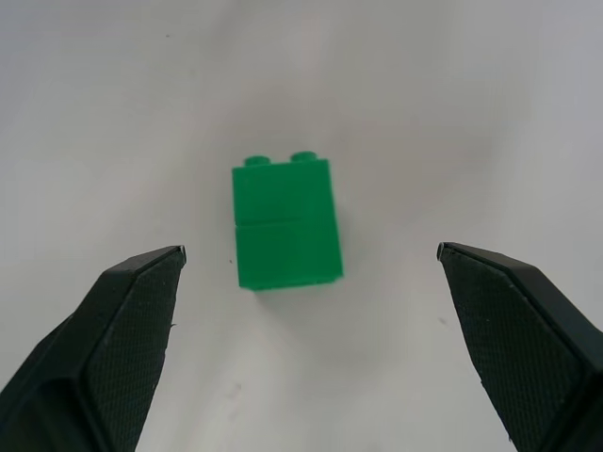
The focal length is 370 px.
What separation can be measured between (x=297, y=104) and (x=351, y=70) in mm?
30

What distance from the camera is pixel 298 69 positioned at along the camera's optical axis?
17.0 centimetres

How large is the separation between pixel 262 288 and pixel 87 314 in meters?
0.063

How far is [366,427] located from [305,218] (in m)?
0.082

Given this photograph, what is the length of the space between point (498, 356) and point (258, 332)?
0.092 meters

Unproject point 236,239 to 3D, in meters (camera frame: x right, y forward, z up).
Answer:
(-0.019, 0.123, -0.005)

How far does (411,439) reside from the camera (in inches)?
5.20

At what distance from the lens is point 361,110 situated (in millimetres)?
164

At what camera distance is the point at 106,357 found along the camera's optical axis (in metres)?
0.062

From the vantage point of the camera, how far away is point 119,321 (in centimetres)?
6.6

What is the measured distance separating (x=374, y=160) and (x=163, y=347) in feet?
0.362

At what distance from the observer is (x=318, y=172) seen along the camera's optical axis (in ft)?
0.412

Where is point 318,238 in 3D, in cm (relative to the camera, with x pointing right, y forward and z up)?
(0.8, 12.2, -0.5)

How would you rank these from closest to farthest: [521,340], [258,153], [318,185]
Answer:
[521,340] → [318,185] → [258,153]

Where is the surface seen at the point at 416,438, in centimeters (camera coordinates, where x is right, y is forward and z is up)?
(4.4, 13.2, -7.7)

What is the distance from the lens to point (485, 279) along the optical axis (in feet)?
0.265

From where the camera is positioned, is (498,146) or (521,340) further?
(498,146)

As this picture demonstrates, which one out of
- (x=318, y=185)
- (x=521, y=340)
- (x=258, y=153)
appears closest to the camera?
(x=521, y=340)

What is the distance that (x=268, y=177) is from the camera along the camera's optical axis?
0.415 feet

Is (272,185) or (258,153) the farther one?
(258,153)

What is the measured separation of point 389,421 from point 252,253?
81 millimetres

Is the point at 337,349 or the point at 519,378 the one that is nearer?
the point at 519,378

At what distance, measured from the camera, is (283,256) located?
12.1 cm
